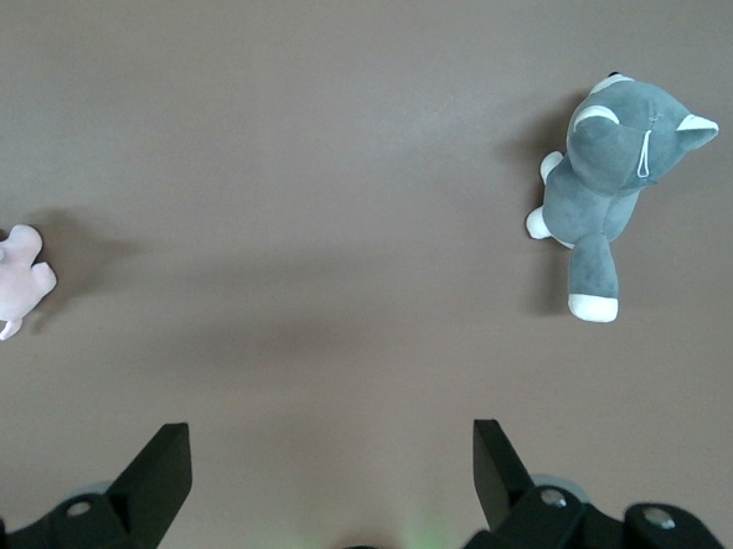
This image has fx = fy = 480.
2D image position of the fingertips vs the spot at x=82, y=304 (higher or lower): lower
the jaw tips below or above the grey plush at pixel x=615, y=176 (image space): below
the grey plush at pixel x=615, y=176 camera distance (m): 0.49
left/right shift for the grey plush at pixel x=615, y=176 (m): right: 0.27
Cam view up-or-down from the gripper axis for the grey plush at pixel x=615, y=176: up
